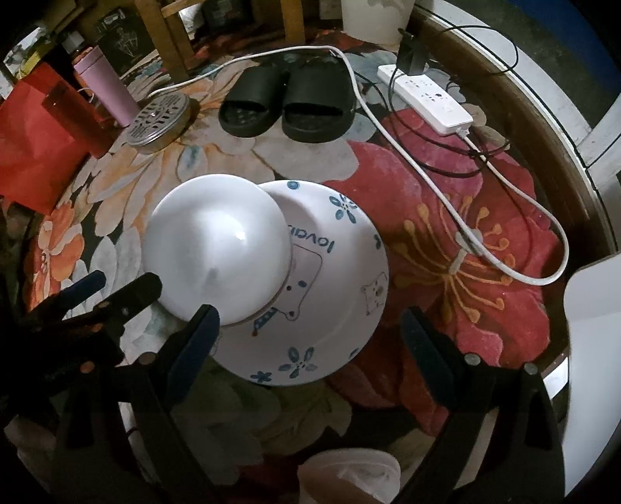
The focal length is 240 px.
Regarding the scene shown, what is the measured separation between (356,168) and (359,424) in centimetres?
30.4

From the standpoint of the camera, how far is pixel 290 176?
292 mm

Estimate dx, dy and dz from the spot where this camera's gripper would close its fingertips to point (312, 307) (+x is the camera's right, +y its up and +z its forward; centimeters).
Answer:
(0.4, -1.8, 8.3)

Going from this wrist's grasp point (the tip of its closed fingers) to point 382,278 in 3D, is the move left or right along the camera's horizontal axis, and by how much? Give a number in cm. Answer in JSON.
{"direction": "right", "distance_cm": 6.1}

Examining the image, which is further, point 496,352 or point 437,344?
point 496,352

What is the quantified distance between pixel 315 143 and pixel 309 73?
0.119 metres

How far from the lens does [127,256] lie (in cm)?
27.6

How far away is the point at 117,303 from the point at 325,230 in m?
0.189

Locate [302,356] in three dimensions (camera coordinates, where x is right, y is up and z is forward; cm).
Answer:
(-0.4, -9.4, 19.3)

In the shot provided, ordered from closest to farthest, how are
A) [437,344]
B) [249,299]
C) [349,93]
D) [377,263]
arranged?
[437,344]
[249,299]
[377,263]
[349,93]

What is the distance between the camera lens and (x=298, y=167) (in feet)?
0.970

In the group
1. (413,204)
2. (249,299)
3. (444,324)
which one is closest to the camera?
(249,299)

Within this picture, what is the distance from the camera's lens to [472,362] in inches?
2.53

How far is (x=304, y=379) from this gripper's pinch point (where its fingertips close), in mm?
75

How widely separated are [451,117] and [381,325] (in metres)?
0.325

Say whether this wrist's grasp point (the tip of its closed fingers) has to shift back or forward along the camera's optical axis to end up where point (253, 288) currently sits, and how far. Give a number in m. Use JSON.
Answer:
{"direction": "forward", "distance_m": 0.032}

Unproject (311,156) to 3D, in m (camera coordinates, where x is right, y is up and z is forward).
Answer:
(0.006, 0.120, 0.300)

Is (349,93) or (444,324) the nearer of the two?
(444,324)

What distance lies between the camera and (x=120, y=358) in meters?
0.075

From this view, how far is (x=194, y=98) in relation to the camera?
370mm

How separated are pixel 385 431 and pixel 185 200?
0.967 feet

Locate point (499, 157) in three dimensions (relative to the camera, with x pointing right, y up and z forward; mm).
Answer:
(332, 155, 288)

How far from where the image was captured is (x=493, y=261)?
0.625 feet

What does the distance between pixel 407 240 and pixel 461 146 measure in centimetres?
20.2

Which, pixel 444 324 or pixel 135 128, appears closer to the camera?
pixel 444 324

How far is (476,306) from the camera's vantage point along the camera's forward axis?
0.225 meters

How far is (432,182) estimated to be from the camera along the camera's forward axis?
27.1cm
